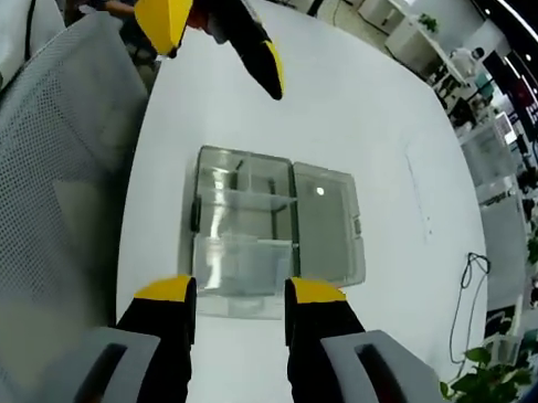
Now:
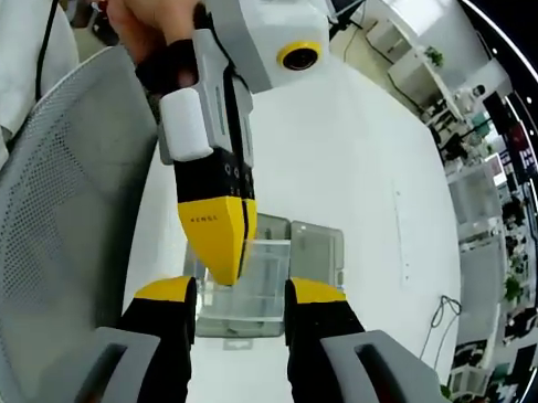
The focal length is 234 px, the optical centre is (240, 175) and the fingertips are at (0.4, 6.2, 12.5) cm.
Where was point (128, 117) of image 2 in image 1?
[115, 80]
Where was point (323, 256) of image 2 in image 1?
[334, 203]
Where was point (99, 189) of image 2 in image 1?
[90, 152]
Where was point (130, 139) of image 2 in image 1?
[119, 103]
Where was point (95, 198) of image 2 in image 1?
[85, 161]
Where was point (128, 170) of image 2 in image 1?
[118, 135]
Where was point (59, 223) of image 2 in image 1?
[47, 183]
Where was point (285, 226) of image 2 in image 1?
[287, 171]
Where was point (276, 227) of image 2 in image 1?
[279, 174]
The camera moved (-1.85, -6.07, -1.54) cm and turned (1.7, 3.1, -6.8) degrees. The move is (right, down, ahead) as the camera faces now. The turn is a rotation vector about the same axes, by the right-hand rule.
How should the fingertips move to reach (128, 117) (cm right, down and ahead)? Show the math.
Same point in image 1: (115, 80)
Lens distortion: too large to triangulate
Depth ≈ 26.4 cm
Right of the camera ≈ -14.0 cm
Down from the camera ≈ -7.3 cm
Offset = (right, down, depth) - fingertips = (-14.0, -7.3, 26.4) - (0.4, 6.2, 12.5) = (-14.4, -13.5, 13.9) cm
Between the fingers? no
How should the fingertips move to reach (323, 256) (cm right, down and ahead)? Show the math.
Same point in image 1: (334, 203)
Lens distortion: too large to triangulate
Depth ≈ 33.1 cm
Right of the camera ≈ 12.8 cm
Down from the camera ≈ 12.6 cm
Offset = (right, down, depth) - fingertips = (12.8, 12.6, 33.1) - (0.4, 6.2, 12.5) = (12.4, 6.4, 20.6) cm
Between the fingers? no
